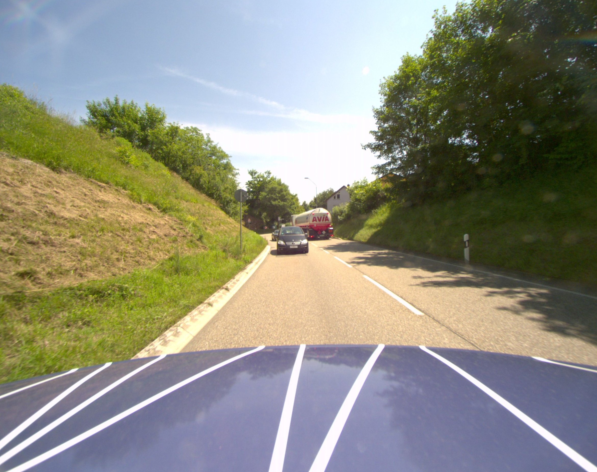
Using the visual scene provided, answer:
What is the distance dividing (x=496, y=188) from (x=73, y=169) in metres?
17.6

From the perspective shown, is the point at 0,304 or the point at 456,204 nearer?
the point at 0,304

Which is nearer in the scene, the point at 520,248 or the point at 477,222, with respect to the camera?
the point at 520,248

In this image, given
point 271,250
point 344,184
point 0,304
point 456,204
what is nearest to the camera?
point 0,304

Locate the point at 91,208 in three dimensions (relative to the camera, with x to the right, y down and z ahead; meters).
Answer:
(-5.80, -0.77, 6.61)

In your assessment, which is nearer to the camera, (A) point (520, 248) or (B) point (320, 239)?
(A) point (520, 248)

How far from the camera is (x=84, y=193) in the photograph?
23.1 feet

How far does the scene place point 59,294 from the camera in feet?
11.9

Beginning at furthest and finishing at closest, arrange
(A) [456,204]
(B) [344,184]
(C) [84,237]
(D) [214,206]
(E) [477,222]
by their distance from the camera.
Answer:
1. (B) [344,184]
2. (D) [214,206]
3. (A) [456,204]
4. (E) [477,222]
5. (C) [84,237]

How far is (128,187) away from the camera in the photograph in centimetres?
924

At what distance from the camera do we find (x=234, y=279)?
6.66m

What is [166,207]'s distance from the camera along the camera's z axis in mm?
9790

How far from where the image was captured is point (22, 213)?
15.6 ft

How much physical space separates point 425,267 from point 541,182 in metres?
6.34

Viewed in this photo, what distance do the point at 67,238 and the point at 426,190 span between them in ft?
60.6

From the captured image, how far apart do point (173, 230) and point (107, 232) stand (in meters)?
3.01

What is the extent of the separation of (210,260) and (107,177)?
186 inches

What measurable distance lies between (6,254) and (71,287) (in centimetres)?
95

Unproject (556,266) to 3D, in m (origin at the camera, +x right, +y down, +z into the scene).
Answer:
(7.00, 0.82, 6.19)

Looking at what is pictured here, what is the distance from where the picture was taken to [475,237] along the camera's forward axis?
31.5ft

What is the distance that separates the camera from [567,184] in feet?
26.7

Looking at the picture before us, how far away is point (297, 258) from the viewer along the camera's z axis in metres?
12.0

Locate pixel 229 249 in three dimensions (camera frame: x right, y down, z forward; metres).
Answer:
(-3.03, 0.58, 10.29)
